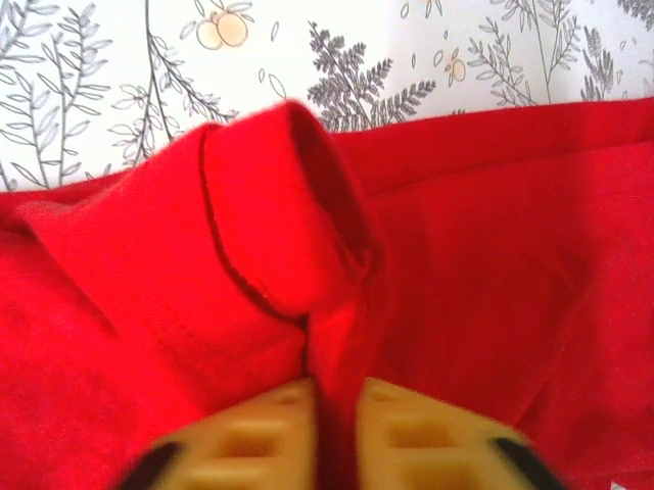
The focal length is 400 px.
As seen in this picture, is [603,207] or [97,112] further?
[603,207]

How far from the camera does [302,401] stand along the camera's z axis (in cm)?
7.7

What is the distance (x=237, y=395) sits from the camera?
9.2 cm

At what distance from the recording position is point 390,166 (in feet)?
0.474

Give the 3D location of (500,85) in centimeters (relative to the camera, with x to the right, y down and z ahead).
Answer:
(7.4, -6.9, 17.1)

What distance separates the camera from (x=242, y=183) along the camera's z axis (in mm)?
76

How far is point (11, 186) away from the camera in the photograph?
0.108m

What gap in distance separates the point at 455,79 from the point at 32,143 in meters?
0.149

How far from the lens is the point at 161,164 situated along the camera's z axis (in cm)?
7.5

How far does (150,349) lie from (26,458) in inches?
2.09

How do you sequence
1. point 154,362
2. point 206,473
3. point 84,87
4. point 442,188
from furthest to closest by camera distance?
point 442,188 → point 84,87 → point 154,362 → point 206,473

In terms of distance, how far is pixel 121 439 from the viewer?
4.15 inches

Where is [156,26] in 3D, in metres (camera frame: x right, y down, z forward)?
(-0.052, -0.066, 0.118)

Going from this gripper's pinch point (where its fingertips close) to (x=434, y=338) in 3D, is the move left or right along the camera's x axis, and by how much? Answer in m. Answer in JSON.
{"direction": "right", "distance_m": 0.037}

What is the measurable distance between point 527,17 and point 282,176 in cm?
16.3

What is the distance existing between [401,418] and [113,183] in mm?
100

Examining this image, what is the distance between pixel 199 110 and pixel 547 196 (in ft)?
0.463

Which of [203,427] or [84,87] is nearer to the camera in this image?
[203,427]

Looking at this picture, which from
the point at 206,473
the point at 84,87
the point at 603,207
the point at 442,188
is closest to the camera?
the point at 206,473

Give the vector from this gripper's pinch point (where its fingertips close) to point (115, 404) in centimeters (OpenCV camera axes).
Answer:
(-5.7, 0.6, 1.0)

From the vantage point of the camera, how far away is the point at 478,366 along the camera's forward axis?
15.0 cm

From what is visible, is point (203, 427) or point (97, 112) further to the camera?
point (97, 112)

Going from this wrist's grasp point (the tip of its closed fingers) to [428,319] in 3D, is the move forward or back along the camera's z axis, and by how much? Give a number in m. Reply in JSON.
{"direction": "forward", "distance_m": 0.050}

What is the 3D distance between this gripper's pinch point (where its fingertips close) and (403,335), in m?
0.052

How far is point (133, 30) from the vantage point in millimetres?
116

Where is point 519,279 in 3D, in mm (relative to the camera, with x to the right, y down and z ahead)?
(76, 14, 160)

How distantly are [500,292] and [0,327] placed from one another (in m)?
0.158
